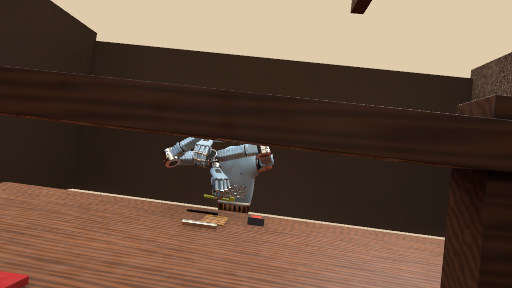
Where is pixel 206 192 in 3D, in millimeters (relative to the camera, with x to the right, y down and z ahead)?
(-1019, 998, 6329)

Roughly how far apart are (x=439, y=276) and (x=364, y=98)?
5.513 m

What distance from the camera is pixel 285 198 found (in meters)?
6.233

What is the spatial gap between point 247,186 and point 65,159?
5599mm

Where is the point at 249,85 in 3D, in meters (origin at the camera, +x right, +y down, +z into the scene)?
(-0.135, -1.213, 6.377)

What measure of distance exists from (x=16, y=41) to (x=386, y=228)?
7200mm

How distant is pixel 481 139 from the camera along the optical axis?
472mm

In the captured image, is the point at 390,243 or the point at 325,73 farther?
the point at 325,73

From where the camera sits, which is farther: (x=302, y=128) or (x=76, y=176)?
(x=76, y=176)

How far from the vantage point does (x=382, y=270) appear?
1117 millimetres

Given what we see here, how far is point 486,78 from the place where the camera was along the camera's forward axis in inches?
225.72

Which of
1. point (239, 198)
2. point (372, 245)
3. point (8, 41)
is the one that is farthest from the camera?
point (8, 41)

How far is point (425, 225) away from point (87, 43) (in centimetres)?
781.0

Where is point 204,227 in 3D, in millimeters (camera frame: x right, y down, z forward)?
(-236, 383, 1409)

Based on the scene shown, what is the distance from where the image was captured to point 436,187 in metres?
6.077

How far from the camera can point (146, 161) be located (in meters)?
6.428

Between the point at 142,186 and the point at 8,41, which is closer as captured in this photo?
the point at 8,41

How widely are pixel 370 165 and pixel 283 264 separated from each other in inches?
219.16

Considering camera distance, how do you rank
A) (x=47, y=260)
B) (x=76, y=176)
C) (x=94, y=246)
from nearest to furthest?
(x=47, y=260)
(x=94, y=246)
(x=76, y=176)

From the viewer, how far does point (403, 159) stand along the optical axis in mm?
477

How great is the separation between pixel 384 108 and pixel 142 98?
1.275 ft

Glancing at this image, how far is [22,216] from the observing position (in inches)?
49.35

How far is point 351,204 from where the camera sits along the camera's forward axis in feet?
20.191
